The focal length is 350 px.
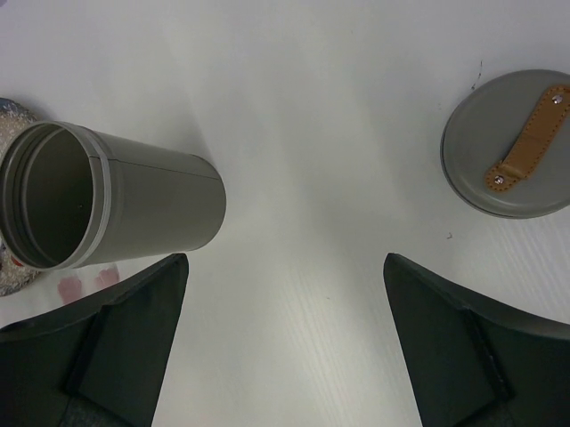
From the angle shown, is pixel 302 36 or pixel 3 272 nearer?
pixel 302 36

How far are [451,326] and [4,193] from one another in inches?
12.08

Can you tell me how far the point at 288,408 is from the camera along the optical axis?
33.8 centimetres

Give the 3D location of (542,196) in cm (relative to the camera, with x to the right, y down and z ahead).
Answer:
(18.1, -1.5, 24.5)

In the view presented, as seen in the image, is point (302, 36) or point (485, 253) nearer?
point (485, 253)

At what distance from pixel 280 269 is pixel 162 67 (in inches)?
10.28

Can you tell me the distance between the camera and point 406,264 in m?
0.13

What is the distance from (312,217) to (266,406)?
19.5 cm

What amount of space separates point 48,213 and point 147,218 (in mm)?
92

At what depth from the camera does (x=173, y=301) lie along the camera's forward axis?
0.434 feet

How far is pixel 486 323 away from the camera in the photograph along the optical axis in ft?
0.25

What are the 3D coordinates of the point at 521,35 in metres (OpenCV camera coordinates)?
(0.180, -0.141, 0.267)

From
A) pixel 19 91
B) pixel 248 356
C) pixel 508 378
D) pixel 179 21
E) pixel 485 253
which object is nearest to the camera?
pixel 508 378

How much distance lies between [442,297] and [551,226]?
22.8 centimetres

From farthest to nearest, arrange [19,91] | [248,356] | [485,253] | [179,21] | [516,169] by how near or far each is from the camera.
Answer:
[19,91]
[179,21]
[248,356]
[485,253]
[516,169]

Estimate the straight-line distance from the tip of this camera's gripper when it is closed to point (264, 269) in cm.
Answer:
20.1

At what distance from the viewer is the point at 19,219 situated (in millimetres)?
263

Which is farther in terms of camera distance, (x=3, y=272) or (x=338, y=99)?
(x=3, y=272)

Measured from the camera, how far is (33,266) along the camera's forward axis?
0.790 ft

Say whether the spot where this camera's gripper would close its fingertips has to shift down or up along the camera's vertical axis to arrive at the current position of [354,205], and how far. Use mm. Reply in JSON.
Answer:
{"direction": "up", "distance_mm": 30}

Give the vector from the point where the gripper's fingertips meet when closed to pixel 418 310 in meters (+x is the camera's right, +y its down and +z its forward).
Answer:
(0.044, 0.011, -0.035)

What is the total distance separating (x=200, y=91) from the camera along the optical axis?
0.37 meters

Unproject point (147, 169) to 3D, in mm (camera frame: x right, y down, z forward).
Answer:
(-106, -36, 261)

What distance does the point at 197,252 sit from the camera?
37.4 cm

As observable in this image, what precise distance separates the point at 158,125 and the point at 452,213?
31.7 centimetres

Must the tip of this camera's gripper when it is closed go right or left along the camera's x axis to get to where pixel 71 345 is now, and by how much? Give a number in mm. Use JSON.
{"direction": "left", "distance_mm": 43}

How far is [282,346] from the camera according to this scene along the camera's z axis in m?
0.34
